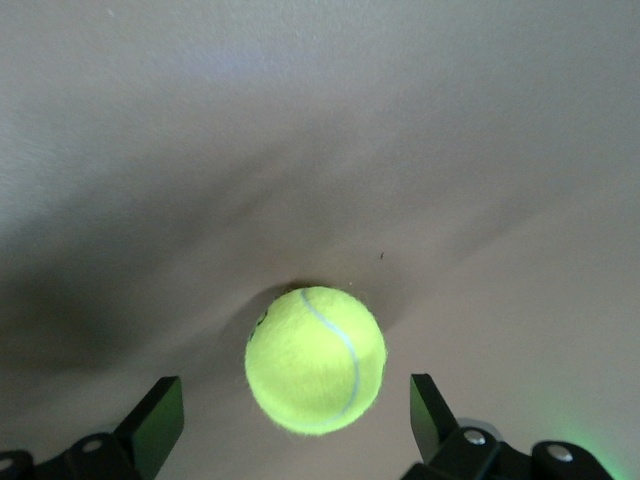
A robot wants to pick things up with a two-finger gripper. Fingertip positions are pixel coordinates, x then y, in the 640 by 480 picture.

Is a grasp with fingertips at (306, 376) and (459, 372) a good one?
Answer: No

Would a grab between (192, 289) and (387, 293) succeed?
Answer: No

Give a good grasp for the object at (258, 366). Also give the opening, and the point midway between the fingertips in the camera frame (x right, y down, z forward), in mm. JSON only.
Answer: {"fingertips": [[224, 366], [397, 340]], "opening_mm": 86, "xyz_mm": [-4, 54, 188]}

